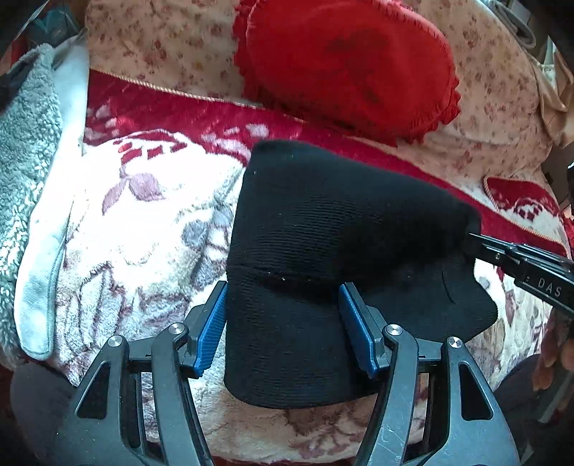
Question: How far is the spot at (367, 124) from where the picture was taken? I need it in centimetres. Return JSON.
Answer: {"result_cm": 31.9}

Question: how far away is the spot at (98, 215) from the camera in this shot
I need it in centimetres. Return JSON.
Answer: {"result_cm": 15.5}

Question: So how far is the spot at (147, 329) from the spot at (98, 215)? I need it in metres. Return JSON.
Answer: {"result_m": 0.124}

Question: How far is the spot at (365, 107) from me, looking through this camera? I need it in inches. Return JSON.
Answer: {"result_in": 11.5}

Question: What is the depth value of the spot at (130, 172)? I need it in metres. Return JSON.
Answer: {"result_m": 0.186}

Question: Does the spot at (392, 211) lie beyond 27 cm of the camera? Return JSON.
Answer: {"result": false}

